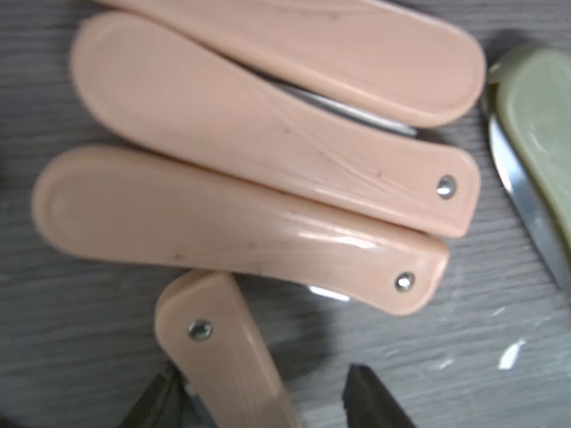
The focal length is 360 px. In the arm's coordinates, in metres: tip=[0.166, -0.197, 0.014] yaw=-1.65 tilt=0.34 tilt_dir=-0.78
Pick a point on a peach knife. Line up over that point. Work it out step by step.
Peach knife: pixel (218, 338)
Where the gripper would land: (259, 388)
Gap right in the picture ≈ -0.012 m
Gap up in the picture ≈ 0.020 m
Picture right, in the arm's axes = (cos(yaw), sin(yaw)) = (cos(-1.65), sin(-1.65)) = (-0.079, -0.997)
Picture up, in the arm's axes = (-sin(yaw), cos(yaw)) = (0.997, -0.079)
Move = gap right * picture right + gap up * picture up = -0.012 * (-0.079, -0.997) + 0.020 * (0.997, -0.079) = (0.021, 0.010) m
Target = tip + move = (0.166, -0.197) + (0.021, 0.010) = (0.187, -0.187) m
Length of the move = sqrt(0.021^2 + 0.010^2) = 0.023 m
Lined up already (within 0.02 m)? 0.023 >= 0.02, so no
